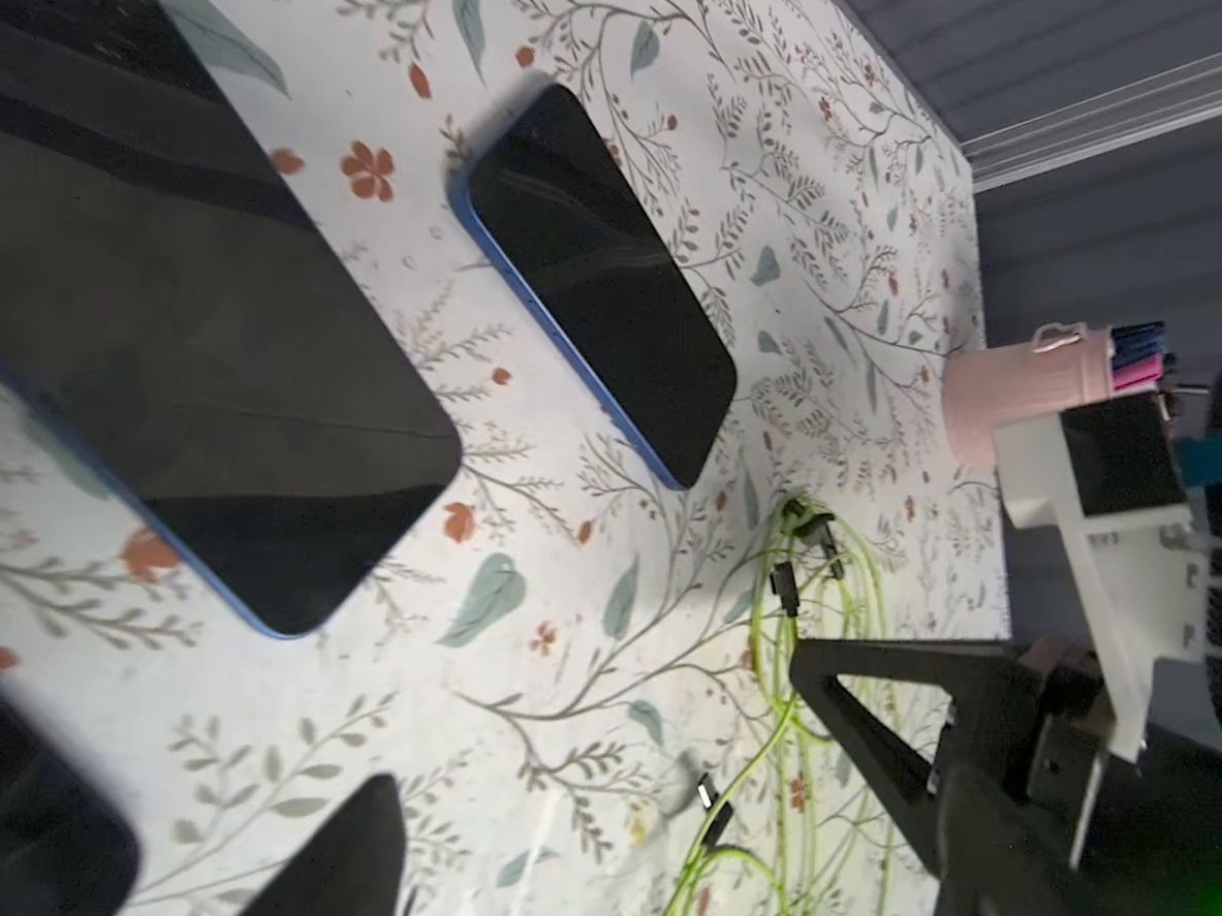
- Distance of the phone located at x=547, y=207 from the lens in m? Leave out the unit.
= 0.241
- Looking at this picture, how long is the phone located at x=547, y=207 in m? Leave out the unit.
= 0.144
